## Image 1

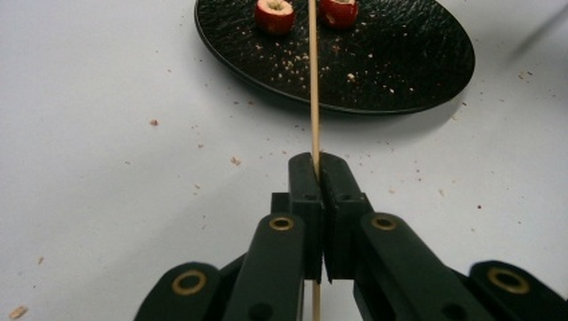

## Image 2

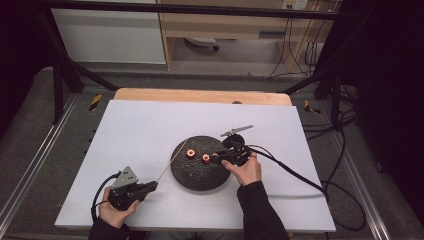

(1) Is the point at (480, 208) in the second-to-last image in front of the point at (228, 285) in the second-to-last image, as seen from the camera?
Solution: No.
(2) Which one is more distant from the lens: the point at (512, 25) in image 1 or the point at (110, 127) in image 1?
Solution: the point at (512, 25) in image 1
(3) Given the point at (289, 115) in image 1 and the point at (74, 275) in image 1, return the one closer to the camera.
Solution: The point at (74, 275) in image 1 is closest.
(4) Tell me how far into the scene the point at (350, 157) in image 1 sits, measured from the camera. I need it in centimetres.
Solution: Roughly 17.0 cm.
